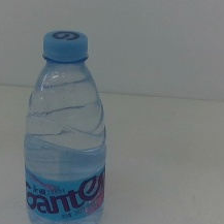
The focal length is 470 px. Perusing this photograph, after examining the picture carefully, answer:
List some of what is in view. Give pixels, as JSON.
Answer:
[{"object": "water bottle", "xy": [66, 140]}]

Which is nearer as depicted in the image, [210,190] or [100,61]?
[210,190]

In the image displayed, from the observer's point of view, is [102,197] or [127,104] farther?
[127,104]

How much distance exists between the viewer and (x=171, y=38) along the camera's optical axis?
612 mm

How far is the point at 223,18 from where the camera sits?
59.3 centimetres

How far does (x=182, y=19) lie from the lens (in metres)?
0.599

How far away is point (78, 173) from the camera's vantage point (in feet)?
1.148

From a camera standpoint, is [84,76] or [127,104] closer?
[84,76]

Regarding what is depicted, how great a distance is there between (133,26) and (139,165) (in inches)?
8.15

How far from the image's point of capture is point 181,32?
607mm

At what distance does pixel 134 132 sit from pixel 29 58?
0.642 feet

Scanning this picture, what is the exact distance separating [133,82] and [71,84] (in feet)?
1.083

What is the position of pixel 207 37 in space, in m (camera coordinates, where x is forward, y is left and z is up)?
(0.607, -0.123, 0.096)

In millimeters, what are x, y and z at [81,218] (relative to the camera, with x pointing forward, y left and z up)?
(370, 24, -84)

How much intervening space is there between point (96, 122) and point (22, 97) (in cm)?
30.2

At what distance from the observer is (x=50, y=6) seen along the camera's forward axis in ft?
1.992

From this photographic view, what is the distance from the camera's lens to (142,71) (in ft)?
2.094

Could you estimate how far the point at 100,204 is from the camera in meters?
0.386
